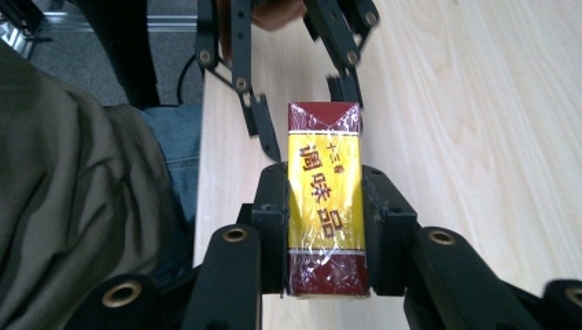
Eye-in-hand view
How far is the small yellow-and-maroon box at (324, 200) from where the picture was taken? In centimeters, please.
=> Approximately 8.9 cm.
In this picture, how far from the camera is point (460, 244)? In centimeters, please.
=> Its depth is about 6.7 cm.
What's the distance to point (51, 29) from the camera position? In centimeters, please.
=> Somewhere near 114.0 cm.
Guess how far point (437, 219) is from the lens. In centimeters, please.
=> That's 24.9 cm.
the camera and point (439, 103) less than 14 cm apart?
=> no
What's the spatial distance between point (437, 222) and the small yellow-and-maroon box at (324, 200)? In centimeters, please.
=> About 19.8 cm, straight-line.
